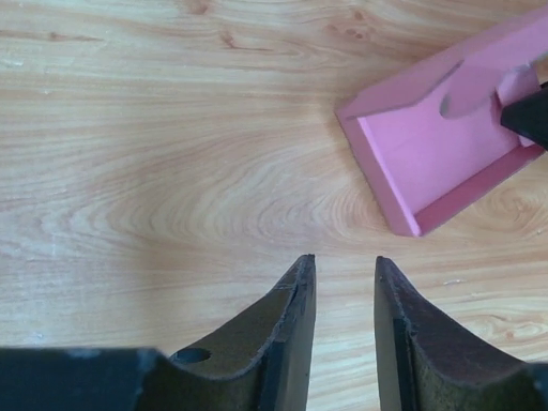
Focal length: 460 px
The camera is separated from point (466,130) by 27.4 cm.
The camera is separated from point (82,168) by 22.3 cm.
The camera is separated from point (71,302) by 22.3 cm.
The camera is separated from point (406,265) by 27.5 cm.
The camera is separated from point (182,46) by 23.4 cm.
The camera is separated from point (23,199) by 21.7 cm.
